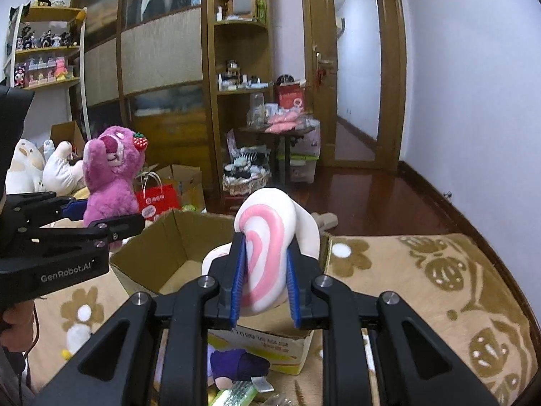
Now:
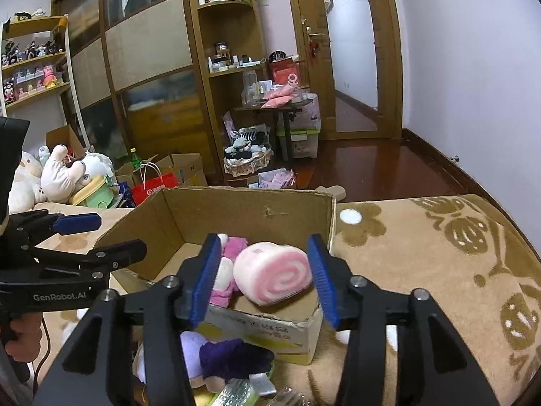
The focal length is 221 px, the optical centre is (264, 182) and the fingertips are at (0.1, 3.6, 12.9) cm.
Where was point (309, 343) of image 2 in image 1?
[302, 357]
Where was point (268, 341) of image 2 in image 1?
[267, 353]
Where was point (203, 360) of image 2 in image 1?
[213, 364]
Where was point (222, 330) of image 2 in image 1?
[228, 341]
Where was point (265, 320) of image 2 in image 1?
[271, 336]
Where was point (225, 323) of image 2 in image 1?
[230, 336]
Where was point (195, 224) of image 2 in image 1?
[198, 244]
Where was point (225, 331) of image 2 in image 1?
[230, 343]
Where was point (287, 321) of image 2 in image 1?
[289, 337]
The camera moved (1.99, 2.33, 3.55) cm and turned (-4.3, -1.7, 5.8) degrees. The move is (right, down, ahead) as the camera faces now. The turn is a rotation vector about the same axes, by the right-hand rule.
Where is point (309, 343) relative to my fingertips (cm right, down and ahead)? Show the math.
In image 1: (302, 357)
Lens distortion: too large to triangulate
Estimated depth ≈ 12.3 cm
Right of the camera ≈ 3.2 cm
Down from the camera ≈ 11.3 cm
From the fingertips = (right, down, depth) − fingertips = (3.2, 11.3, 12.3) − (0.1, 3.6, 12.9) = (3.1, 7.7, -0.6) cm
Is that point where the fingertips would close? no
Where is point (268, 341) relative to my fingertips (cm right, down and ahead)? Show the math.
In image 1: (267, 353)
Lens distortion: too large to triangulate
Estimated depth ≈ 13.6 cm
Right of the camera ≈ 0.3 cm
Down from the camera ≈ 12.0 cm
From the fingertips = (right, down, depth) − fingertips = (0.3, 12.0, 13.6) − (0.1, 3.6, 12.9) = (0.2, 8.4, 0.7) cm
Is that point where the fingertips would close? no
